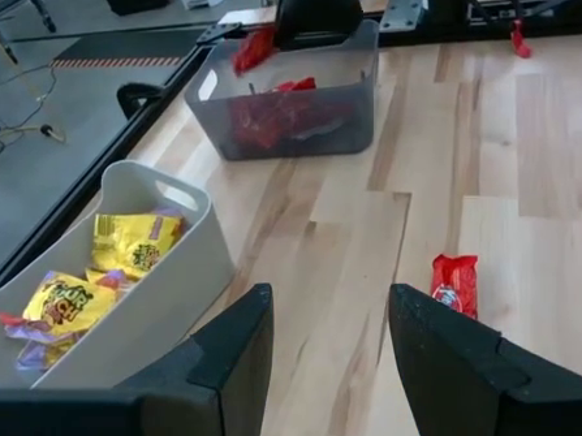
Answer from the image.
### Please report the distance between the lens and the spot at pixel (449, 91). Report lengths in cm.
47.6 cm or so.

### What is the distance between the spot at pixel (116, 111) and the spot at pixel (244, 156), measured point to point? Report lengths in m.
The distance is about 2.399 m.

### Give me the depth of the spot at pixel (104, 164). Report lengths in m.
Looks like 0.510 m.

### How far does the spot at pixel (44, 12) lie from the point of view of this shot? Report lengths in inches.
About 154.0 in.

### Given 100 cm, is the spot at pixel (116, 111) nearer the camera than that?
Nope.

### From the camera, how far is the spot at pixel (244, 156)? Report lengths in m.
It's 0.472 m away.

